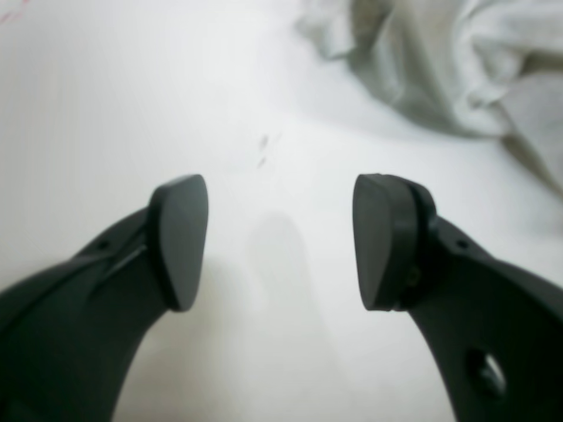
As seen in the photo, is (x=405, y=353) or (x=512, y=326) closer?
(x=512, y=326)

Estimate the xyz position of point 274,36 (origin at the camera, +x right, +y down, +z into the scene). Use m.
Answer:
(-0.005, -0.145, 0.265)

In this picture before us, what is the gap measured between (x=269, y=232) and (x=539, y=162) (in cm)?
16.8

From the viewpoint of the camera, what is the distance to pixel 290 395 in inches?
5.69

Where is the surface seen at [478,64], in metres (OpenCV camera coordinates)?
(0.112, -0.084, 0.178)

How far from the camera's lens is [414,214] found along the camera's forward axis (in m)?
0.079

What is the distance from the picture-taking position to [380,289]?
0.279 feet

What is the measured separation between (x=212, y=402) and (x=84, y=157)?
0.176 m

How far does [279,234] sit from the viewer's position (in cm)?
18.2

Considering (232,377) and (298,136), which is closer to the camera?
(232,377)

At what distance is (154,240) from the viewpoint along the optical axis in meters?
0.082

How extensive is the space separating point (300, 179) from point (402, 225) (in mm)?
125

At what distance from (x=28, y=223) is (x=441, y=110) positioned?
0.884 feet

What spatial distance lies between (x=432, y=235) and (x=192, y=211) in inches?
2.81

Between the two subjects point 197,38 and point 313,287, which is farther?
point 197,38

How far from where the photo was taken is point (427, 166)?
19.9cm

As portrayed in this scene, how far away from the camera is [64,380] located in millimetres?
62

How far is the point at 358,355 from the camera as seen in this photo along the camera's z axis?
150 millimetres

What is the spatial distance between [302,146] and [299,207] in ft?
0.151

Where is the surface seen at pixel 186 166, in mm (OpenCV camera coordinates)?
(-62, -29, 210)

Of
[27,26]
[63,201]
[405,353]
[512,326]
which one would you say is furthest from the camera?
[27,26]

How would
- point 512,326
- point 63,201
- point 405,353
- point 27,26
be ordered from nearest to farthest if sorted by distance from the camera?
point 512,326 < point 405,353 < point 63,201 < point 27,26

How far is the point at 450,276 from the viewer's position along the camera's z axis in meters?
0.074
